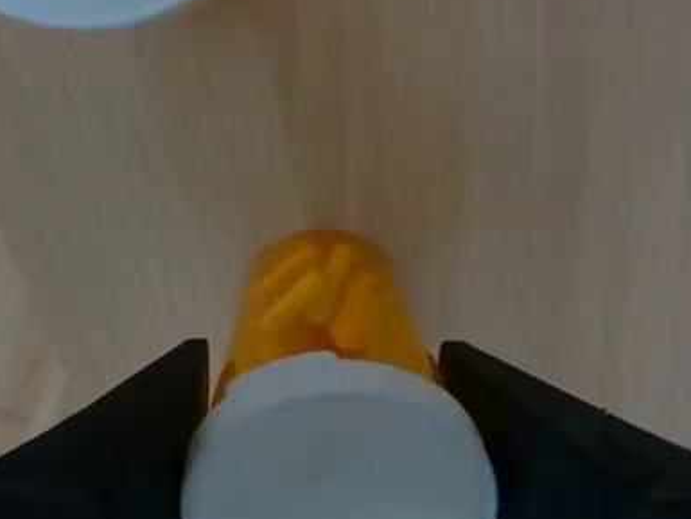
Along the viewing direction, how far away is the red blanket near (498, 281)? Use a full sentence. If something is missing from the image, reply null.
null

If I drew a straight line from the spot at pixel (489, 99) to the spot at pixel (244, 255), how long would it be? Use a full sentence.
The Euclidean distance from the spot at pixel (489, 99) to the spot at pixel (244, 255) measures 6.4 centimetres.

